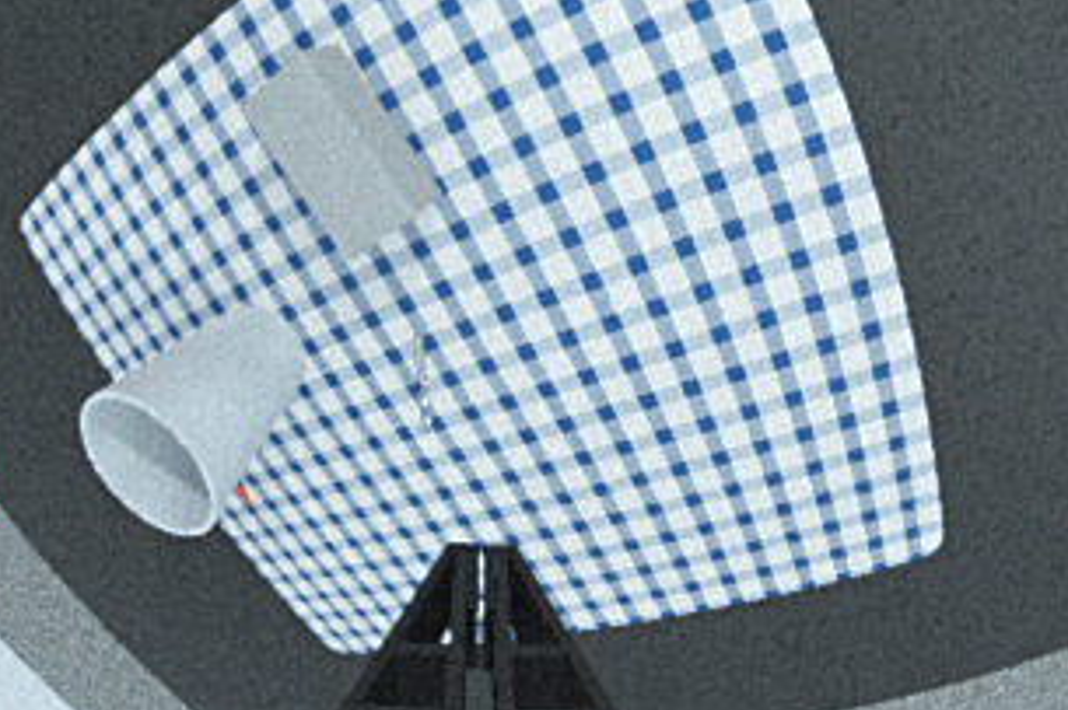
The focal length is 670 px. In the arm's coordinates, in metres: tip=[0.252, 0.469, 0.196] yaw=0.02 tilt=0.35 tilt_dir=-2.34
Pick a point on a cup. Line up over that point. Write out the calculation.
Cup: pixel (204, 407)
Where the gripper would land: (612, 211)
Gap right in the image ≈ -0.157 m
Gap up in the image ≈ -0.077 m
Image right, in the arm's axes = (cos(yaw), sin(yaw)) = (cos(0.02), sin(0.02)) = (1.000, 0.020)
Image up, in the arm's axes = (-sin(yaw), cos(yaw)) = (-0.020, 1.000)
Move = gap right × image right + gap up × image up = -0.157 × (1.000, 0.020) + (-0.077) × (-0.020, 1.000) = (-0.155, -0.080) m
Goal = tip + move = (0.252, 0.469) + (-0.155, -0.080) = (0.097, 0.389) m
Distance to move = √((-0.155)² + (-0.080)²) = 0.174 m
Lined up before moving (within 0.02 m)? 0.174 ≥ 0.02, so no
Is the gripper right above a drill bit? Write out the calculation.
Drill bit: pixel (421, 379)
Where the gripper would land: (612, 211)
Gap right in the image ≈ -0.085 m
Gap up in the image ≈ -0.099 m
Image right, in the arm's axes = (cos(yaw), sin(yaw)) = (cos(0.02), sin(0.02)) = (1.000, 0.020)
Image up, in the arm's axes = (-sin(yaw), cos(yaw)) = (-0.020, 1.000)
Move = gap right × image right + gap up × image up = -0.085 × (1.000, 0.020) + (-0.099) × (-0.020, 1.000) = (-0.083, -0.101) m
Goal = tip + move = (0.252, 0.469) + (-0.083, -0.101) = (0.169, 0.368) m
Distance to move = √((-0.083)² + (-0.101)²) = 0.131 m
Lined up (within 0.02 m)? 0.131 ≥ 0.02, so no
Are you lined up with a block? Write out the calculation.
Block: pixel (341, 148)
Where the gripper would land: (612, 211)
Gap right in the image ≈ -0.108 m
Gap up in the image ≈ 0.025 m
Image right, in the arm's axes = (cos(yaw), sin(yaw)) = (cos(0.02), sin(0.02)) = (1.000, 0.020)
Image up, in the arm's axes = (-sin(yaw), cos(yaw)) = (-0.020, 1.000)
Move = gap right × image right + gap up × image up = -0.108 × (1.000, 0.020) + 0.025 × (-0.020, 1.000) = (-0.108, 0.023) m
Goal = tip + move = (0.252, 0.469) + (-0.108, 0.023) = (0.144, 0.492) m
Distance to move = √((-0.108)² + 0.023²) = 0.110 m
Lined up (within 0.02 m)? 0.110 ≥ 0.02, so no
